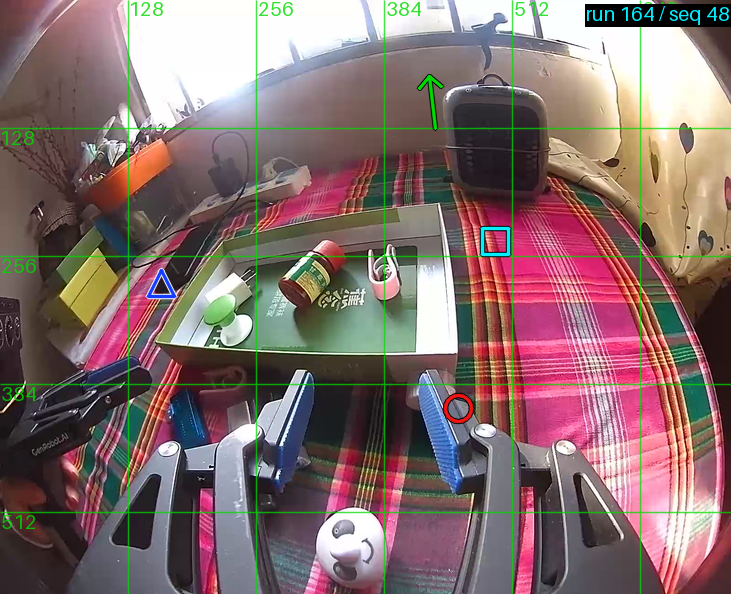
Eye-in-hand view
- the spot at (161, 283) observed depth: 33.1 centimetres
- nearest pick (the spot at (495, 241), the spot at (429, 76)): the spot at (495, 241)
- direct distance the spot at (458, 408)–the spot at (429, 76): 47.7 centimetres
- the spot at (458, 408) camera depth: 8.9 centimetres
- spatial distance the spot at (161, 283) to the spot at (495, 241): 42.6 centimetres
